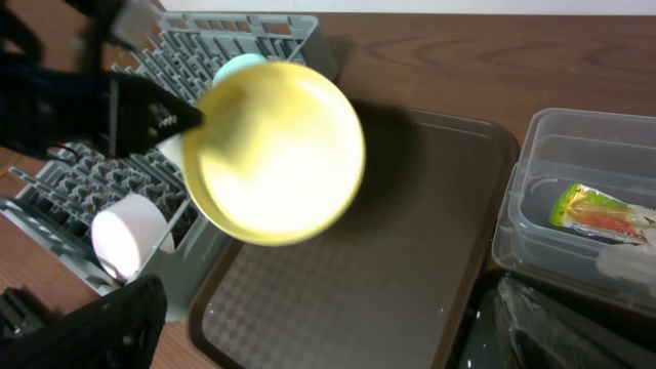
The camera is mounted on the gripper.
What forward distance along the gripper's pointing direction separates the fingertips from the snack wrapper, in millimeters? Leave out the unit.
214

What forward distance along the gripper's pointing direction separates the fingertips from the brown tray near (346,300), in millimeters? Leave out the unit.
215

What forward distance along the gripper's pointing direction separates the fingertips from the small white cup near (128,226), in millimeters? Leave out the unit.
265

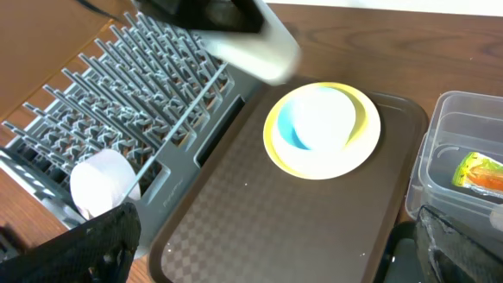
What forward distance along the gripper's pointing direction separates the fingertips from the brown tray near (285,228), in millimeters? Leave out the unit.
223

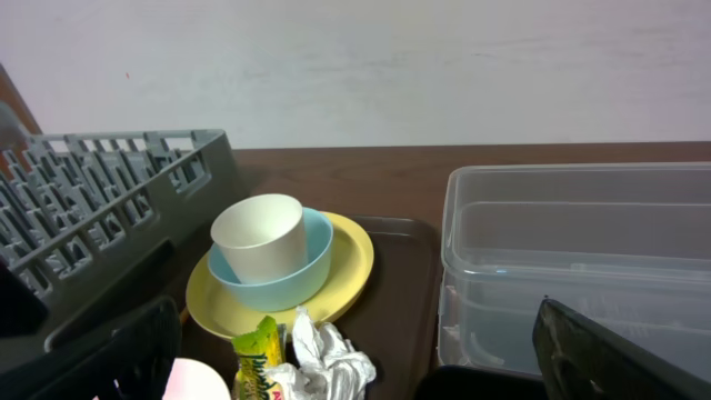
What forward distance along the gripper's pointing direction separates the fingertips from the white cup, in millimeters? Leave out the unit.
207

